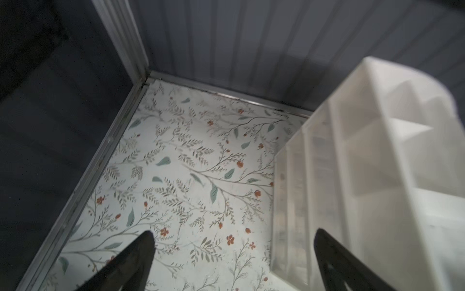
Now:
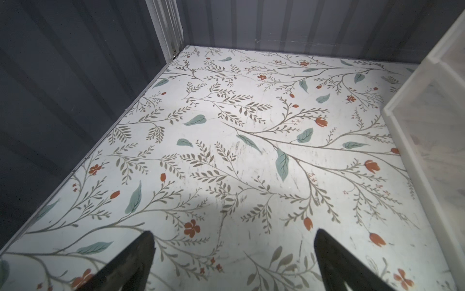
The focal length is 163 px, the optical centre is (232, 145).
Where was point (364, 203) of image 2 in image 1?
[248, 213]
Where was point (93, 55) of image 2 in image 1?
[79, 110]
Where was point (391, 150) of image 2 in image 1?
[270, 183]
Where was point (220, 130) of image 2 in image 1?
[180, 170]
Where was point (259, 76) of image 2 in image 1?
[208, 122]
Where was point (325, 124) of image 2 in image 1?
[241, 165]
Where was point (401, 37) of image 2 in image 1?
[303, 96]
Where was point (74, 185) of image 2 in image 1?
[89, 211]
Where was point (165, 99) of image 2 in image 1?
[140, 141]
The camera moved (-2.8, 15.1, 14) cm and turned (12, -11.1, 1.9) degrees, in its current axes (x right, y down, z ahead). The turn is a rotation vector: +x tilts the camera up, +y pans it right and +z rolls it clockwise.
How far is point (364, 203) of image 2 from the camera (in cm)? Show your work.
Match in image 1: (248, 213)
Lens distortion: small
Without the rotation = (248, 213) rotated by (-12, 11.1, -1.9) degrees = (289, 261)
Parallax in x = 289 - 364 = -75 px
Pixels from centre = 289 - 232 = 57 px
Depth = (focal length * move right - pixels from centre * move ahead) / parallax = (163 * (-2.8) - 57 * 14) / (-75) = (-456.4 - 798) / (-75) = -1254.4 / (-75) = 16.7 cm
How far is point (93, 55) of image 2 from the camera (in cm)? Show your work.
Match in image 1: (79, 110)
Lens distortion: small, but non-square pixels can throw off triangulation
Estimated depth ~ 25.3 cm
